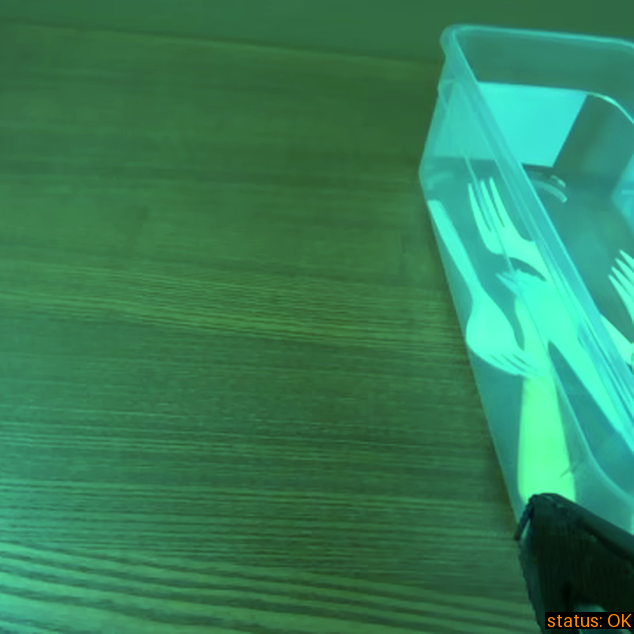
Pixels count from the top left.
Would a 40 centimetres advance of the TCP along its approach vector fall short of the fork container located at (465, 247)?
no
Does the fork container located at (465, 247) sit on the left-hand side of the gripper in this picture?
no
